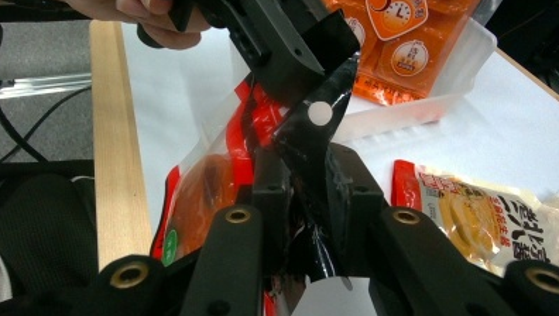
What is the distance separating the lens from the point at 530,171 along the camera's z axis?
31.7 cm

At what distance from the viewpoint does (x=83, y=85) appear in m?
1.197

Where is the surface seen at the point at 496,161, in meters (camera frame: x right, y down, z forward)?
(0.224, 0.004, 0.320)

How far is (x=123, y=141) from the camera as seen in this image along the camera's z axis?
293mm

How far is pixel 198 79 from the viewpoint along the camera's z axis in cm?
34.0

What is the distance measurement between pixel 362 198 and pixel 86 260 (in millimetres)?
266

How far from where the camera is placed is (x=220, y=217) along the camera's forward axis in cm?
7.1

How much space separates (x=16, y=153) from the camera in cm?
98.6

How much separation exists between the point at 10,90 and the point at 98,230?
1.277 metres

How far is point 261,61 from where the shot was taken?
0.311 feet

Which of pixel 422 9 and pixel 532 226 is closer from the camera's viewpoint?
pixel 532 226

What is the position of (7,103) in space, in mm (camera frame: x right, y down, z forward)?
(-992, -199, 1090)

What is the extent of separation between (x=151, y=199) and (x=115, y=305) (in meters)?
0.213

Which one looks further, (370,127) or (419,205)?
(370,127)

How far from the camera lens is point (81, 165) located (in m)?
0.339

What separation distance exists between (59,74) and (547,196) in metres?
1.516

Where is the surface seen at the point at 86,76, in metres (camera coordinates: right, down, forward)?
(-0.784, -0.330, 1.221)

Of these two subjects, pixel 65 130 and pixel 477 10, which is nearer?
pixel 477 10

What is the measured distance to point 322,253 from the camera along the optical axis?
0.283 ft

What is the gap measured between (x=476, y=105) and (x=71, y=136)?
1195 millimetres

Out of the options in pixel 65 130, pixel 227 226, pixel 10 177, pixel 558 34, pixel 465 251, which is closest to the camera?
pixel 227 226

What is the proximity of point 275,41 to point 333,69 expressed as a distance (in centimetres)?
2.1

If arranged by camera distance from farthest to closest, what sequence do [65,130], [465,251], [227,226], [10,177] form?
[65,130] > [10,177] > [465,251] > [227,226]
